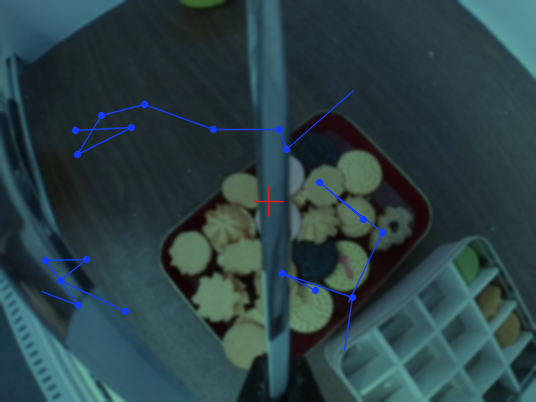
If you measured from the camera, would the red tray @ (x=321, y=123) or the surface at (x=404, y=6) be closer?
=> red tray @ (x=321, y=123)
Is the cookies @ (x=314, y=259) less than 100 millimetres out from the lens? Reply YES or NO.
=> NO
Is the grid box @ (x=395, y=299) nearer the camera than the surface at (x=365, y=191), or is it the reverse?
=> grid box @ (x=395, y=299)
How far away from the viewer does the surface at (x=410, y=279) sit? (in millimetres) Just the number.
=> 268
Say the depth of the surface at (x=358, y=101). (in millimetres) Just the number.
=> 340
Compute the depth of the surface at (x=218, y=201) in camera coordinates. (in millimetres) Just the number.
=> 293
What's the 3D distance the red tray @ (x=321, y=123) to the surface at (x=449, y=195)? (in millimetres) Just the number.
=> 167
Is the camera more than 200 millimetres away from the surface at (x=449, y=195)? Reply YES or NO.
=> YES
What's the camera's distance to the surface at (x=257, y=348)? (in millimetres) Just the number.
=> 250
